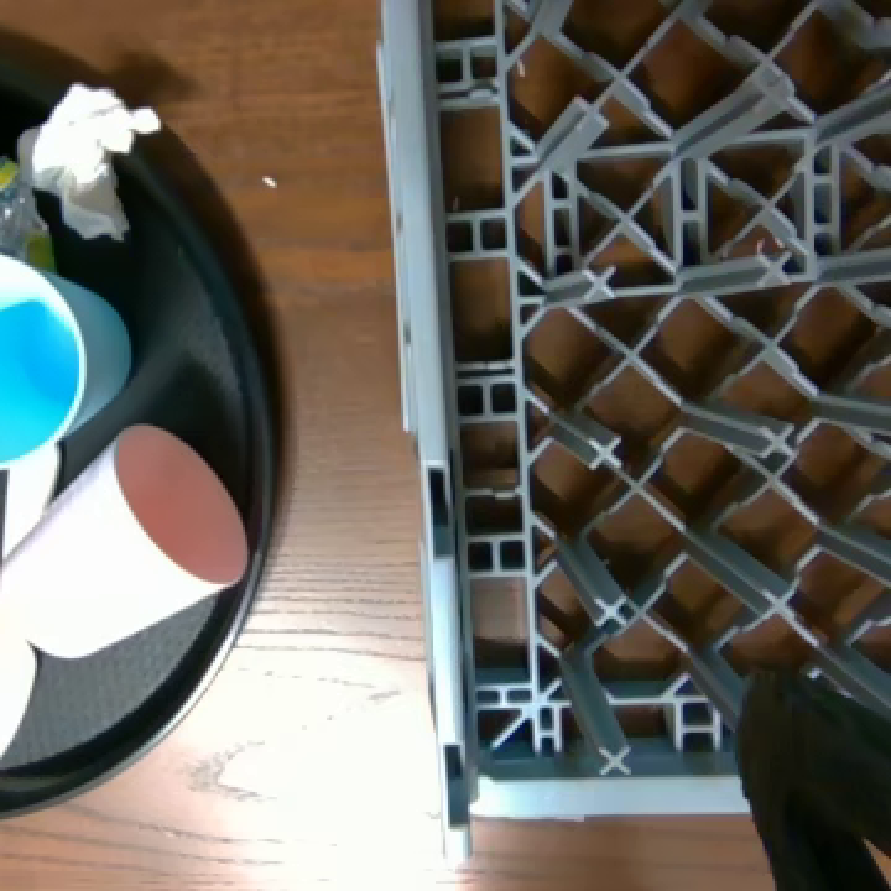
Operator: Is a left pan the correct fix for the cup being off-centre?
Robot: yes
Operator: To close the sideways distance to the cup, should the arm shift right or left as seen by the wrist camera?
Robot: left
